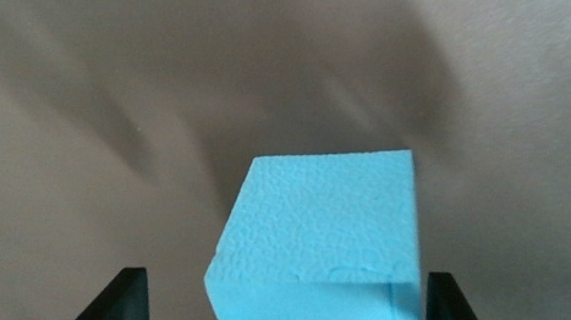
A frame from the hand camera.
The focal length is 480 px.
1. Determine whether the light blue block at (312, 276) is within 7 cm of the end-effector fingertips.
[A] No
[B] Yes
[B]
